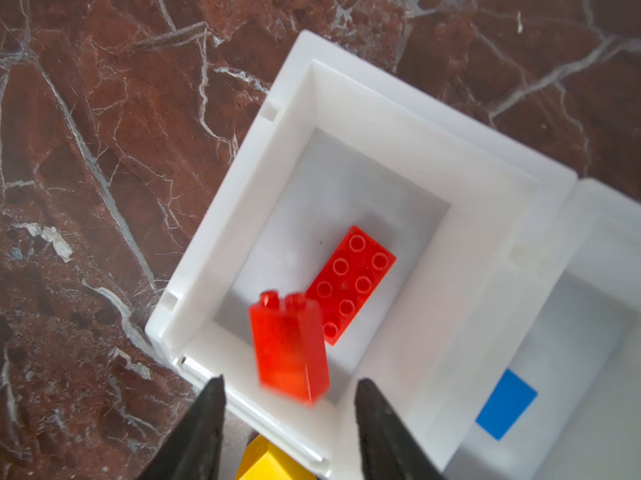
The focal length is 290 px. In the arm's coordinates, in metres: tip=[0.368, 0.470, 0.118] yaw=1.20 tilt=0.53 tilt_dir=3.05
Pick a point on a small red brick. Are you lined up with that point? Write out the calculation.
Small red brick: pixel (289, 349)
Where the gripper would land: (295, 352)
Gap right in the picture ~ -0.003 m
Gap up in the picture ~ 0.000 m
Picture right, in the arm's axes = (cos(yaw), sin(yaw)) = (cos(1.20), sin(1.20)) = (0.362, 0.932)
Picture up, in the arm's axes = (-sin(yaw), cos(yaw)) = (-0.932, 0.362)
Move = gap right * picture right + gap up * picture up = -0.003 * (0.362, 0.932) + 0.000 * (-0.932, 0.362) = (-0.001, -0.003) m
New position = tip + move = (0.368, 0.470) + (-0.001, -0.003) = (0.367, 0.467) m
Length of the move = sqrt((-0.001)**2 + (-0.003)**2) = 0.003 m
Lined up (within 0.02 m)? 0.003 < 0.02, so yes
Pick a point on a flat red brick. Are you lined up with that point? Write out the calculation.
Flat red brick: pixel (352, 279)
Where the gripper would land: (295, 352)
Gap right in the picture ~ 0.029 m
Gap up in the picture ~ 0.023 m
Picture right, in the arm's axes = (cos(yaw), sin(yaw)) = (cos(1.20), sin(1.20)) = (0.362, 0.932)
Picture up, in the arm's axes = (-sin(yaw), cos(yaw)) = (-0.932, 0.362)
Move = gap right * picture right + gap up * picture up = 0.029 * (0.362, 0.932) + 0.023 * (-0.932, 0.362) = (-0.011, 0.035) m
New position = tip + move = (0.368, 0.470) + (-0.011, 0.035) = (0.357, 0.505) m
Length of the move = sqrt((-0.011)**2 + 0.035**2) = 0.037 m
Lined up (within 0.02 m)? 0.037 >= 0.02, so no
